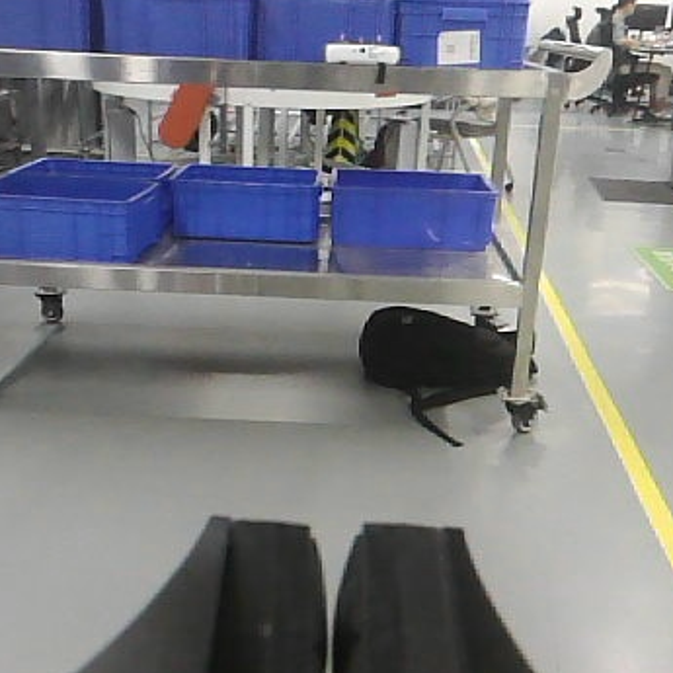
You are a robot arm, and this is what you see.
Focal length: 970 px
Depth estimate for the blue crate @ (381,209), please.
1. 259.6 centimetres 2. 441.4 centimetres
1
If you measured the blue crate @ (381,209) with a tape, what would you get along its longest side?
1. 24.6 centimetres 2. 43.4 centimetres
2
